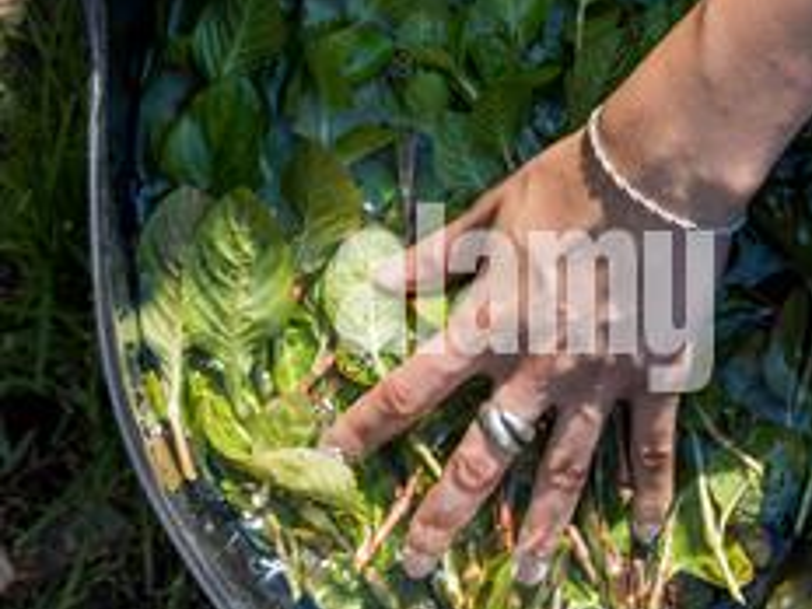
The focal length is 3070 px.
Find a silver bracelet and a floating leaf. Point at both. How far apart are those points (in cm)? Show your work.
Silver bracelet: pixel (642, 197), depth ≈ 113.2 cm
Floating leaf: pixel (169, 302), depth ≈ 122.3 cm
Gap across the image ≈ 18.9 cm
Depth gap = 122.3 - 113.2 = 9.1 cm
Distance = sqrt(gap across the image^2 + depth gap^2) = sqrt(18.9^2 + 9.1^2) = 21.0 cm
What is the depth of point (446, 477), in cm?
120.5
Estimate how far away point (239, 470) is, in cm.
123.5
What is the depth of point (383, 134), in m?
1.24
